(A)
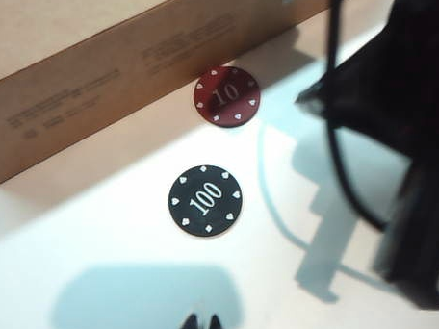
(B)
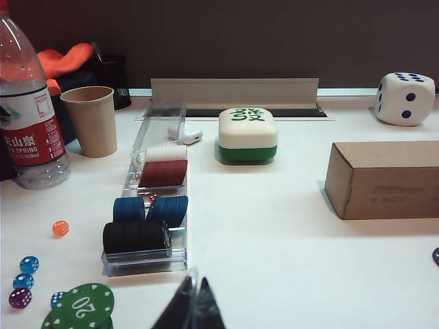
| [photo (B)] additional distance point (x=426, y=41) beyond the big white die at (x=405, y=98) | 11.0 cm |
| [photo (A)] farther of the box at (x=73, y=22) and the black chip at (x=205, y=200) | the black chip |
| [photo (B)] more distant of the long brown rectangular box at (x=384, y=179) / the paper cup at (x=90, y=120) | the paper cup |
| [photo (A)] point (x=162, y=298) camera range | 21.2 cm |
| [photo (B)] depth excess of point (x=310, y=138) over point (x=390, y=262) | 24.3 cm |
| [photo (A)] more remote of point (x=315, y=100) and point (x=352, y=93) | point (x=315, y=100) |
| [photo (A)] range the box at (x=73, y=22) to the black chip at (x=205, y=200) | 10.3 cm |
